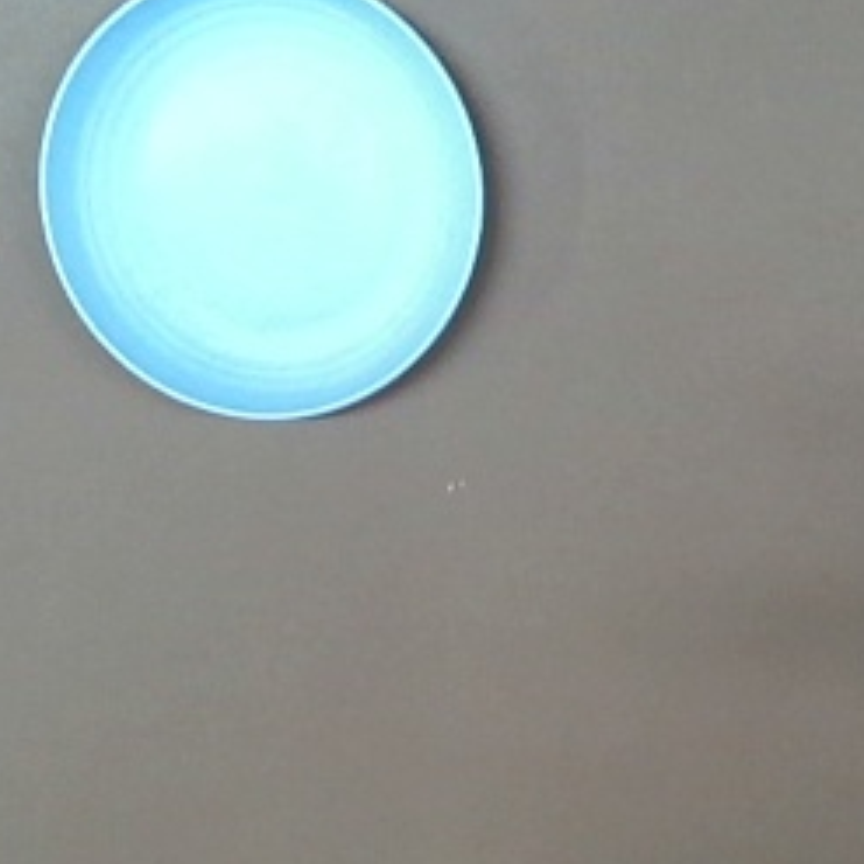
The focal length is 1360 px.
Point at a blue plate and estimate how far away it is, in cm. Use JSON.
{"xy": [257, 169], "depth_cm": 61.5}
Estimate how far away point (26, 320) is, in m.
0.640
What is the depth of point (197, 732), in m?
0.681
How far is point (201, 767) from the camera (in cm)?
68.6
